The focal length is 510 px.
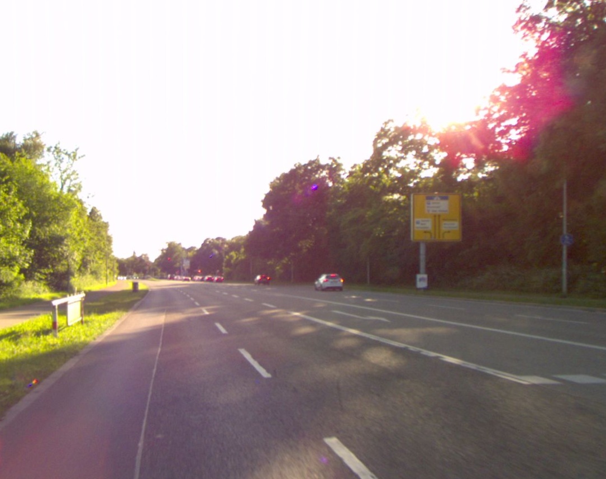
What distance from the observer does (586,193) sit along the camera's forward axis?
33.8 metres

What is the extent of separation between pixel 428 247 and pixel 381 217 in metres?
10.1

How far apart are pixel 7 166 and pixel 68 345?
32.9m

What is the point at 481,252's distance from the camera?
38969 mm

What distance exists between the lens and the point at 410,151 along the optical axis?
180ft

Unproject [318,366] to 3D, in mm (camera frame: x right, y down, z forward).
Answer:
(171, 2272, 9301)

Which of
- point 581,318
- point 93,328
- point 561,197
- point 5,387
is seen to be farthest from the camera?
point 561,197

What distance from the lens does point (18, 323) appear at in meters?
15.9

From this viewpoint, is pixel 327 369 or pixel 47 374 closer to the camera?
pixel 47 374

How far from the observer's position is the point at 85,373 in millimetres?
8178

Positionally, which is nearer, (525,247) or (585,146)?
(585,146)

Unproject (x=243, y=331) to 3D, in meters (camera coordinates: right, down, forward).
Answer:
(-1.86, 2.67, 14.75)

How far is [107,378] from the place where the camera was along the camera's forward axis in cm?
789

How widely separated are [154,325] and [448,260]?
29.3 m

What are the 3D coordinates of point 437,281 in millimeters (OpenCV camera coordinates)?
(9631, 3465, 43627)

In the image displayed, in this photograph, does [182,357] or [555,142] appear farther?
[555,142]

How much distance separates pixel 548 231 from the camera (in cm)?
3566

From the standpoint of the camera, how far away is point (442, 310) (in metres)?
22.4

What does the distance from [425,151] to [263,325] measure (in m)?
47.4

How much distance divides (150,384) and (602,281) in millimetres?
26136

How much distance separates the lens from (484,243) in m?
37.9

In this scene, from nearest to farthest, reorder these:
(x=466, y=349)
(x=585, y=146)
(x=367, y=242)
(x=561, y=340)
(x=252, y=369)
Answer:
(x=252, y=369) < (x=466, y=349) < (x=561, y=340) < (x=585, y=146) < (x=367, y=242)

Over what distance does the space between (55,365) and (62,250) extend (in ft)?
92.4
